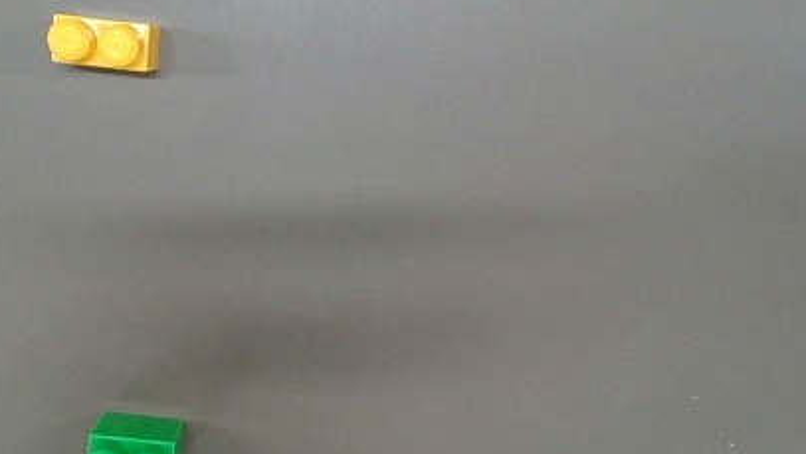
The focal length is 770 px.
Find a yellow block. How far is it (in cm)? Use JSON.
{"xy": [86, 42], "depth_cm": 48.6}
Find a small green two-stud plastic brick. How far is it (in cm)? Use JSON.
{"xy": [139, 445], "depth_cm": 55.3}
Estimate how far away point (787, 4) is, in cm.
54.3
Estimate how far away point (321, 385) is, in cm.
58.9
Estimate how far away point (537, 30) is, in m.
0.541
